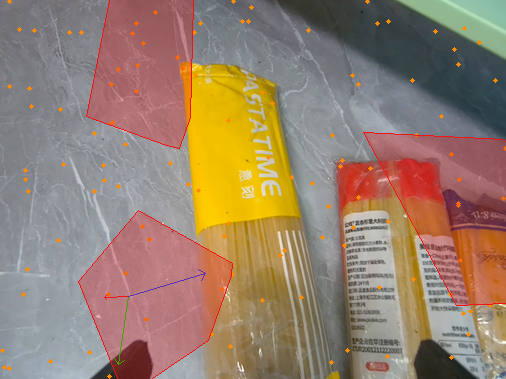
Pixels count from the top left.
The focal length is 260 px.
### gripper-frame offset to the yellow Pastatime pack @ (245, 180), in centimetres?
2.7 to the left, then 1.4 up, then 11.9 forward

